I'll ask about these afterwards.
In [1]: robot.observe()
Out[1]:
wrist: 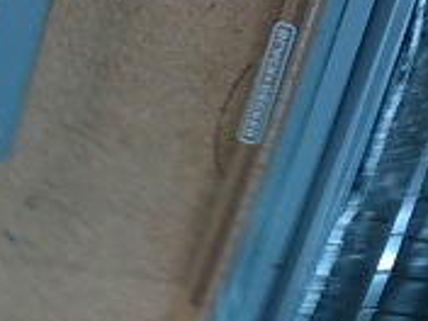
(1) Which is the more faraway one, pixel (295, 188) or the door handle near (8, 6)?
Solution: pixel (295, 188)
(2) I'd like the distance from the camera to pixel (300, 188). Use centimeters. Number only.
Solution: 38.0
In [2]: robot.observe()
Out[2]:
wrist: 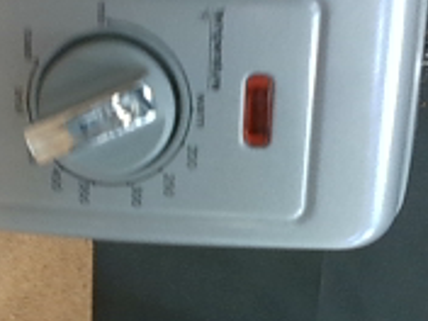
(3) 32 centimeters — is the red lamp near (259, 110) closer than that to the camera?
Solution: Yep.
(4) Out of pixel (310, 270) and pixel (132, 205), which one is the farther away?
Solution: pixel (310, 270)
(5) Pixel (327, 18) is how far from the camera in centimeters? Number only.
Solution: 18.6
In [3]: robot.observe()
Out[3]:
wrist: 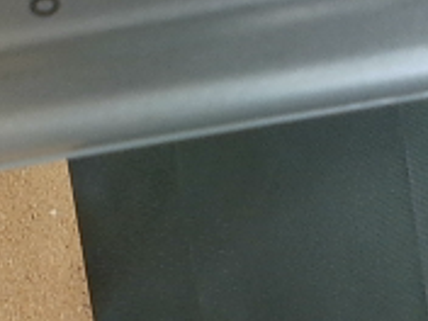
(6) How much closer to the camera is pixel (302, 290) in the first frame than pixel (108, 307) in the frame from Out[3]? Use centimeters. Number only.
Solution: 7.8
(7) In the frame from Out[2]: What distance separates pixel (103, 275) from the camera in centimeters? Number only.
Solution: 63.2
